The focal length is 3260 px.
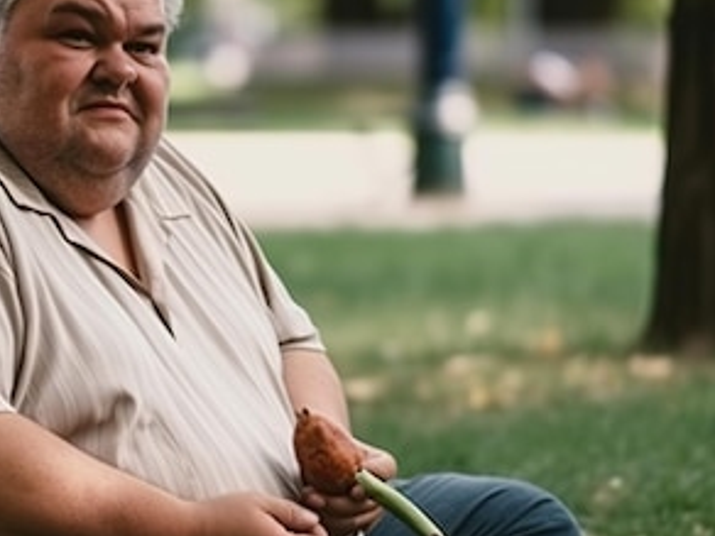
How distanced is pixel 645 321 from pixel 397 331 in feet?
3.19

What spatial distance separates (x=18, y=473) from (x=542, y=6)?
49803mm

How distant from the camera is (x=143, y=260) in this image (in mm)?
5013

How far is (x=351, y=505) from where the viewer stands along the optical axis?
4927mm

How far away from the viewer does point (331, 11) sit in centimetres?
4489

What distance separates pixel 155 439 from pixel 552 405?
18.2 ft

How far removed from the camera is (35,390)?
4.66 m

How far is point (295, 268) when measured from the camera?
16.1 metres

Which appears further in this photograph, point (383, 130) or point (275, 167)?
point (383, 130)

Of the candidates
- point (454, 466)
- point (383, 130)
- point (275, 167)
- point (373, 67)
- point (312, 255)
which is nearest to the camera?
point (454, 466)

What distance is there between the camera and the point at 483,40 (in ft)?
164

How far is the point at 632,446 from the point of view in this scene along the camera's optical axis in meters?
8.93

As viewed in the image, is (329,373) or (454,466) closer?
(329,373)

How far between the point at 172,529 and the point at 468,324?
28.2ft

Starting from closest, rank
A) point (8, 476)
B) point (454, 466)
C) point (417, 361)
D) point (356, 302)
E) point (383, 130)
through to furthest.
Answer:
point (8, 476)
point (454, 466)
point (417, 361)
point (356, 302)
point (383, 130)

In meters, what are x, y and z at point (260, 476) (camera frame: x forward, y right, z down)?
(4.89, -0.15, 0.31)

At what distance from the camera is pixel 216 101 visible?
44.2 meters

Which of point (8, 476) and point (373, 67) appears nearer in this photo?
point (8, 476)

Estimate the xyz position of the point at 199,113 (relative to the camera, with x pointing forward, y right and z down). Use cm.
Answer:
(4255, -206, -201)

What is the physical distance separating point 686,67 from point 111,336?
716 centimetres

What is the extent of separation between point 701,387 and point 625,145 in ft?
81.7

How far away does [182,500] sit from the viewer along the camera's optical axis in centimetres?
467

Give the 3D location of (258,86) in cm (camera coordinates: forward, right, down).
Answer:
(4467, -136, -248)
